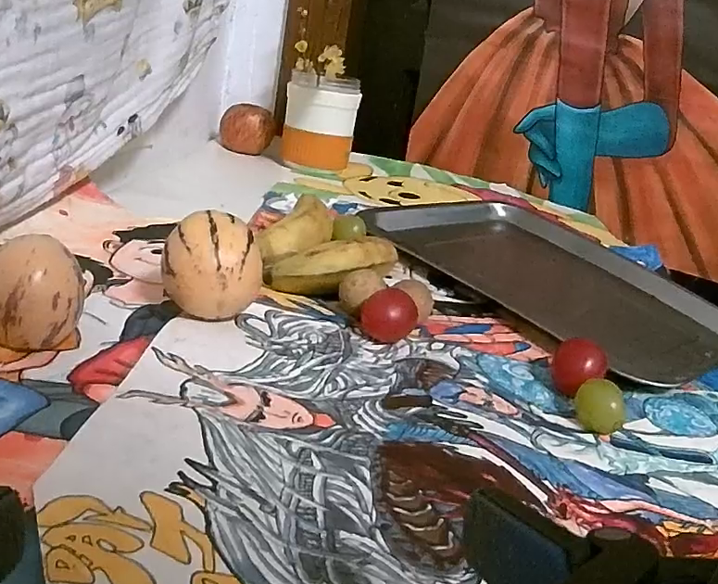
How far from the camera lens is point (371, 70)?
0.993m

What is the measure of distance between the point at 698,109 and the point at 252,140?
0.692m

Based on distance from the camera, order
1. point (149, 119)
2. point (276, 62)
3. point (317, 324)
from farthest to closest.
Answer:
1. point (276, 62)
2. point (149, 119)
3. point (317, 324)

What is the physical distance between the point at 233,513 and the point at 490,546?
9.4cm

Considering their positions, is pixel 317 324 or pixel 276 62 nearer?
pixel 317 324

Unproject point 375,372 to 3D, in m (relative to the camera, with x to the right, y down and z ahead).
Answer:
(0.008, 0.037, 0.320)

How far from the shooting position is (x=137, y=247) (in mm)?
417

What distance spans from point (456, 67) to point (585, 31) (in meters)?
0.207

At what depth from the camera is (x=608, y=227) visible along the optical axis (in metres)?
1.029

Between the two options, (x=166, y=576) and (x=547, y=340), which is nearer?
(x=166, y=576)

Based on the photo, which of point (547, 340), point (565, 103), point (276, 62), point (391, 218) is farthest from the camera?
point (565, 103)

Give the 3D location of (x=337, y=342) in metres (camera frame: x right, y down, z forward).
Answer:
(-0.010, 0.025, 0.339)

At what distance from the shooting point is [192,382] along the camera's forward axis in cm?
27.2

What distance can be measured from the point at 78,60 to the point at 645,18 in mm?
857

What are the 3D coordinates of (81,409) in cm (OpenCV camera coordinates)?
(-10.1, 4.3, 23.5)

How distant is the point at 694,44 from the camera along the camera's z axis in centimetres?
92.0

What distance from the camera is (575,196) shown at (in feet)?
3.349

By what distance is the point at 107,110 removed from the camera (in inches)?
18.02

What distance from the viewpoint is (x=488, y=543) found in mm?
128

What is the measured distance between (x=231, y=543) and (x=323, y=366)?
13.5 centimetres

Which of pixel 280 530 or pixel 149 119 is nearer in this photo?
pixel 280 530

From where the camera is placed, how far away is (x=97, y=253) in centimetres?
39.2

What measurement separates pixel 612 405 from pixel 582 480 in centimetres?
5.6
